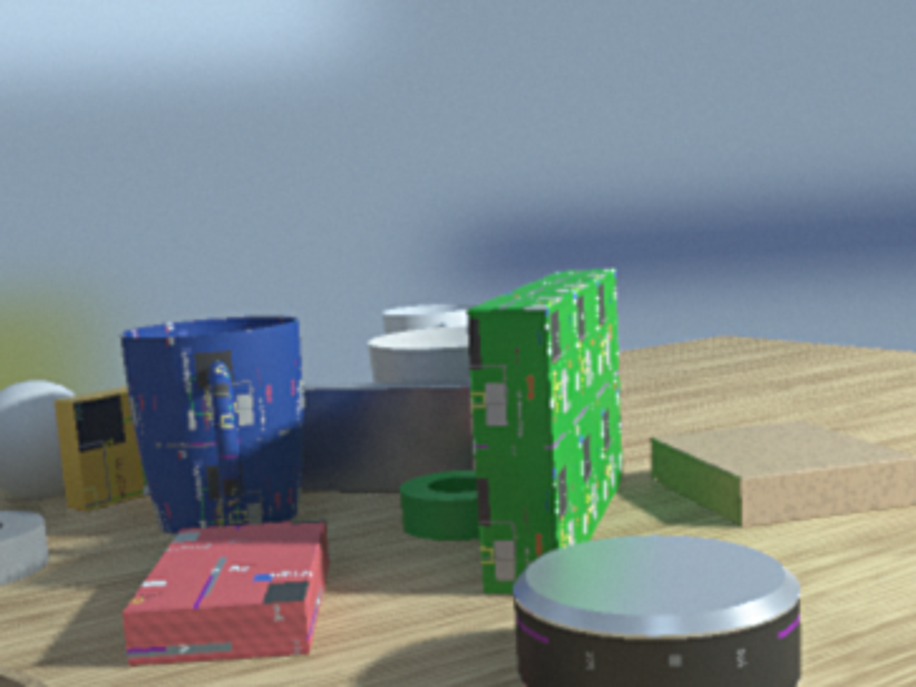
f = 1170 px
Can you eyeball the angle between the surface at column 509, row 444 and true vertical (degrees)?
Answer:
0 deg
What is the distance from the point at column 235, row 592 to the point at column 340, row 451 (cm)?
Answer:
22.2 cm
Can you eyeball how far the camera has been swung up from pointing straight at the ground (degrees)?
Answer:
83 deg
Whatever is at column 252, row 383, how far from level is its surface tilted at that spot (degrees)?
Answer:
88 deg
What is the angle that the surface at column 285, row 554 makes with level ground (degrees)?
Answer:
0 deg
